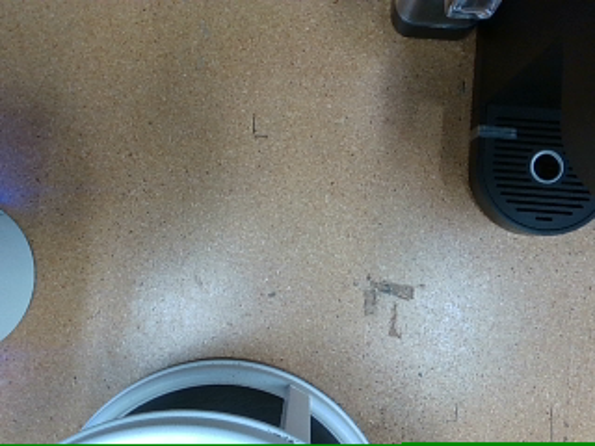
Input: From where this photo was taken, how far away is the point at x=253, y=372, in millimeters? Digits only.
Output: 487
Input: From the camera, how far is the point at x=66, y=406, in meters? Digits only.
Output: 0.513
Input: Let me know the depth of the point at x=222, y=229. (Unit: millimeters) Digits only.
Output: 519
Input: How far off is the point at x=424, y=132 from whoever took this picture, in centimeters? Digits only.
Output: 52.1
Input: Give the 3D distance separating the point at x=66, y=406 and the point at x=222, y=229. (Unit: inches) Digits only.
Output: 8.3
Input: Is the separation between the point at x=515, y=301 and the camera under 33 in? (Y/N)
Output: Y
